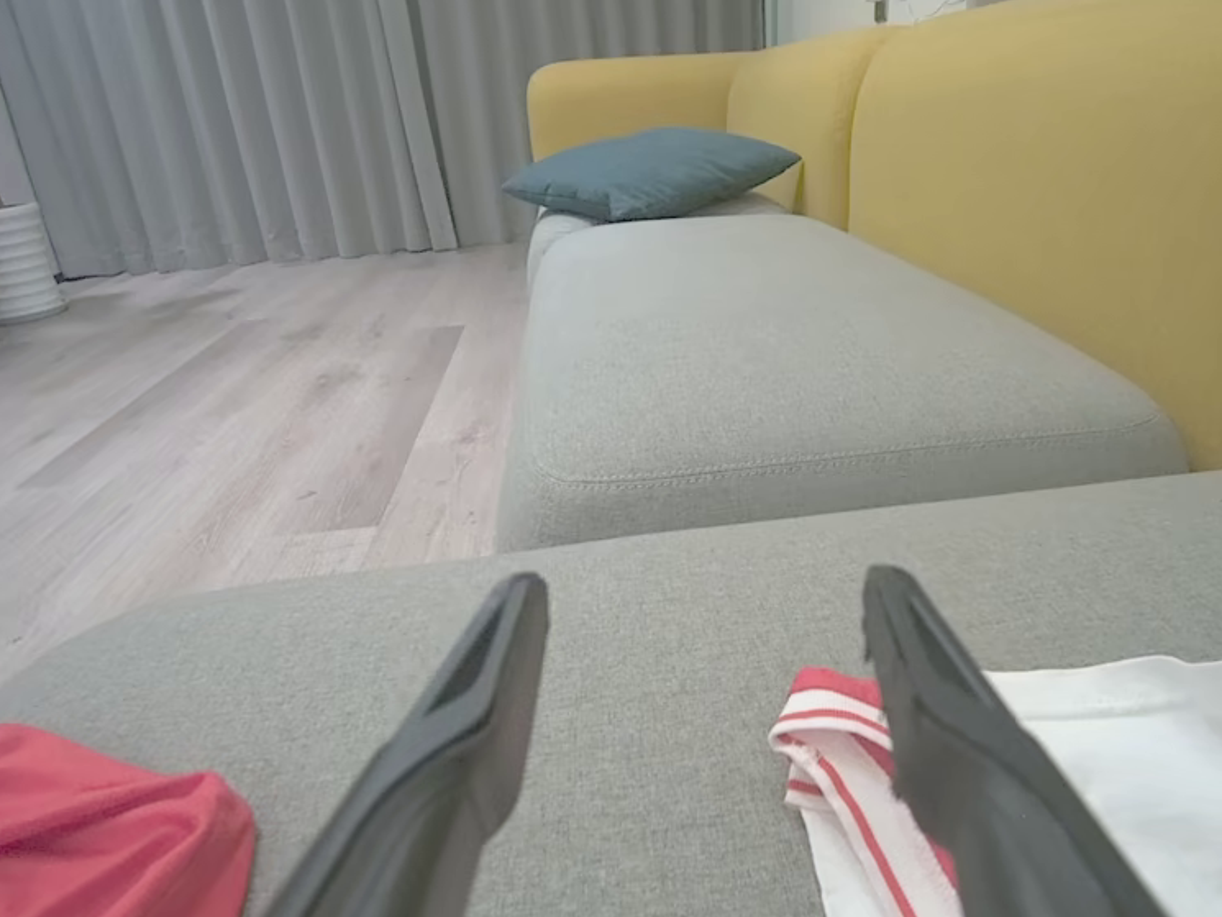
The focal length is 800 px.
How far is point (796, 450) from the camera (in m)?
0.608
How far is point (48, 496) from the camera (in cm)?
140.6
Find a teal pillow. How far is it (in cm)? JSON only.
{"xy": [652, 171], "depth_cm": 159.1}
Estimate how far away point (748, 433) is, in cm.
61.8
